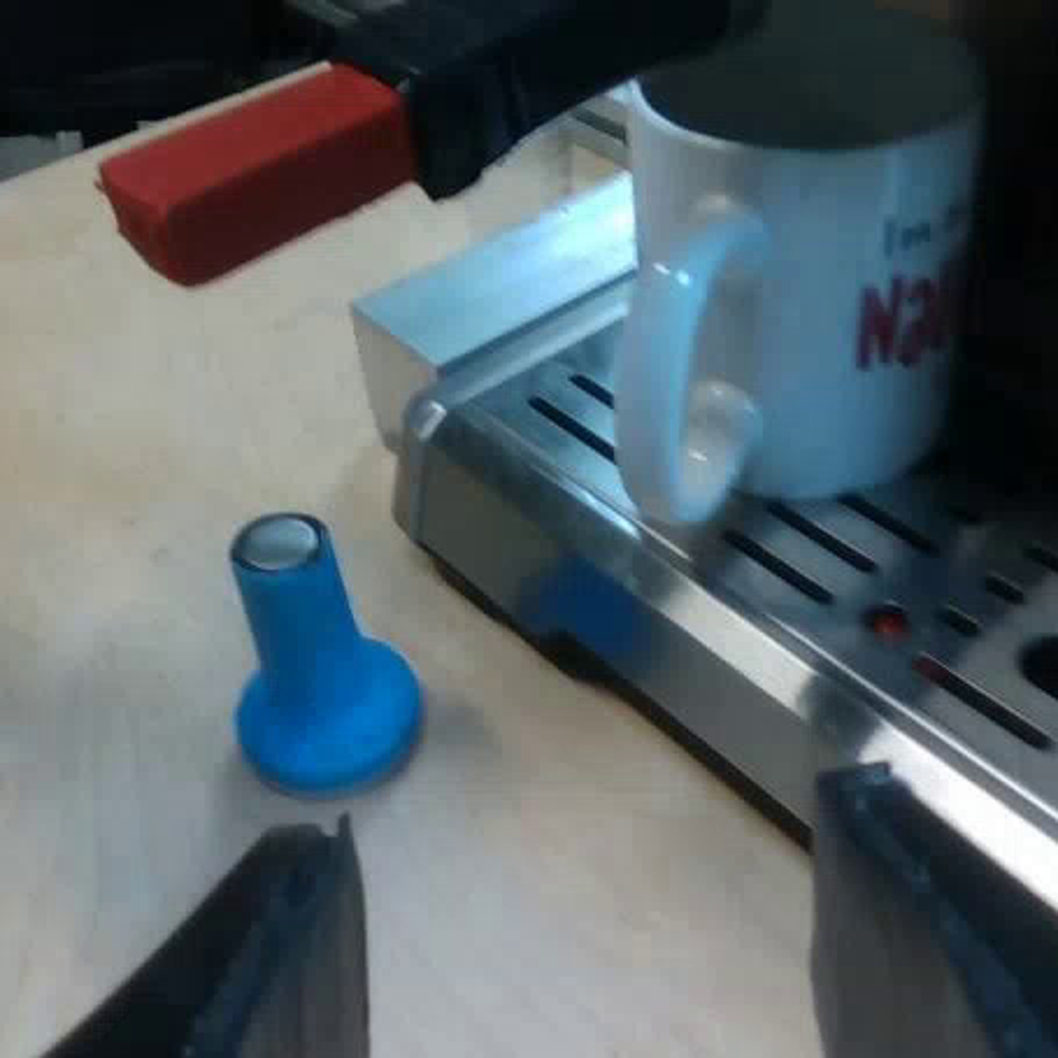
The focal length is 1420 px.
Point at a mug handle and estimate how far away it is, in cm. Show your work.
Location: (708, 424)
Endpoints: (684, 522), (695, 224)
Size in pixels = sqrt((695 - 684)^2 + (522 - 224)^2) = 298 px
Actual size: about 6.8 cm
Distance from the camera = focal length * actual size / size in pixels = 1420 * 6.8 / 298 = 32.4 cm
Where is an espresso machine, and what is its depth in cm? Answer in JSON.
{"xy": [991, 673], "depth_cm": 31.5}
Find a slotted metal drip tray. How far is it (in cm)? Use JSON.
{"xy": [1047, 640], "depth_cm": 32.2}
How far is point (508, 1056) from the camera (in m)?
0.321
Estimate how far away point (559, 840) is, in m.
0.362
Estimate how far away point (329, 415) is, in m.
0.507
